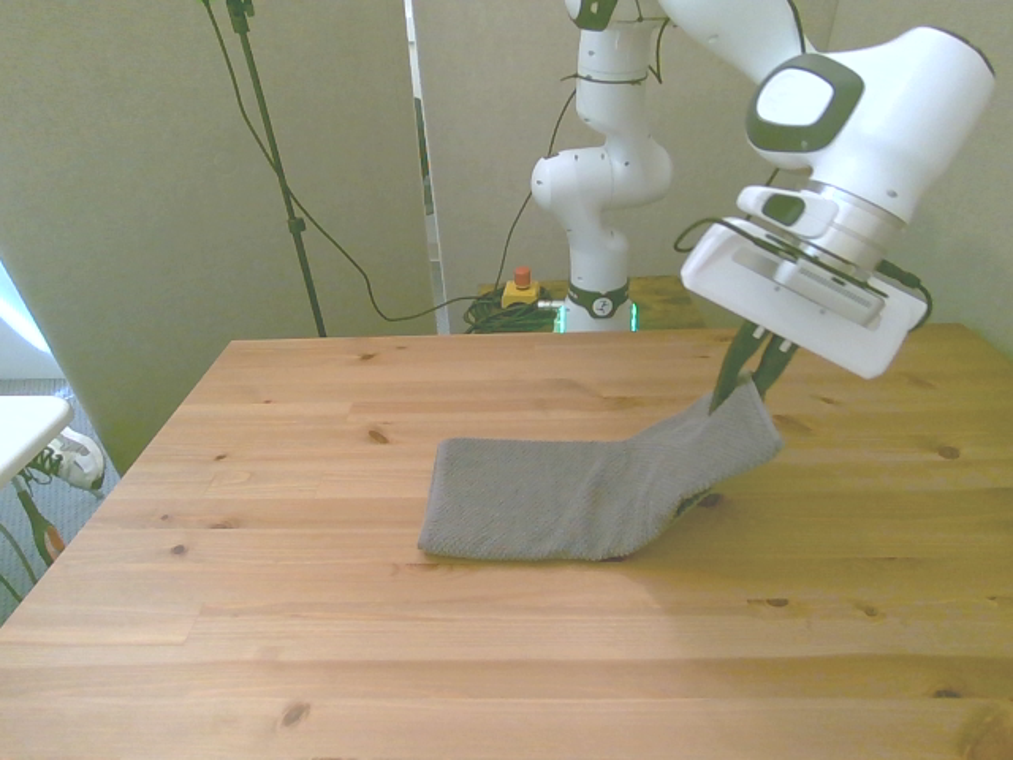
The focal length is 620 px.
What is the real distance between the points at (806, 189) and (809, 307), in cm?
10.1
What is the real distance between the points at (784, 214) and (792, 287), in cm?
6.6
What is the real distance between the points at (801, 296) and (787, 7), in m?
0.338
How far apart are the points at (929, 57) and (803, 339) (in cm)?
22.8
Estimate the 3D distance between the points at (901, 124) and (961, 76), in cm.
4.6
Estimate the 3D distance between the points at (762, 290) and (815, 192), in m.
0.088
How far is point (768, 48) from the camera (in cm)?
66.2
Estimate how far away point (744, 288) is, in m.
0.543
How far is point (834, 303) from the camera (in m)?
0.536
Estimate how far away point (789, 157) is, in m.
0.545
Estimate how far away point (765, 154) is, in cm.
56.2
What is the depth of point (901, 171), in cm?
47.4
